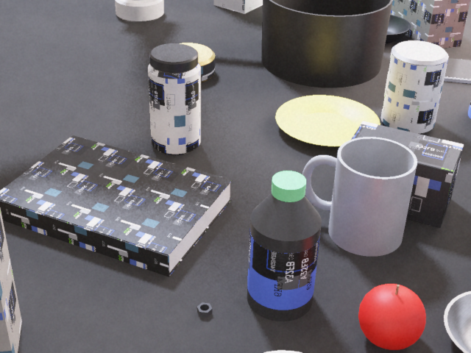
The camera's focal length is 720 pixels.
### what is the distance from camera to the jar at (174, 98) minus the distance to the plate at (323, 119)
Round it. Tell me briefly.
Around -0.13 metres, I think.

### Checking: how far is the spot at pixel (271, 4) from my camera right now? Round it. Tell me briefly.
I'd say 1.08 metres.

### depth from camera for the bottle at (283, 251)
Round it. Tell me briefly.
I'd estimate 0.64 metres.

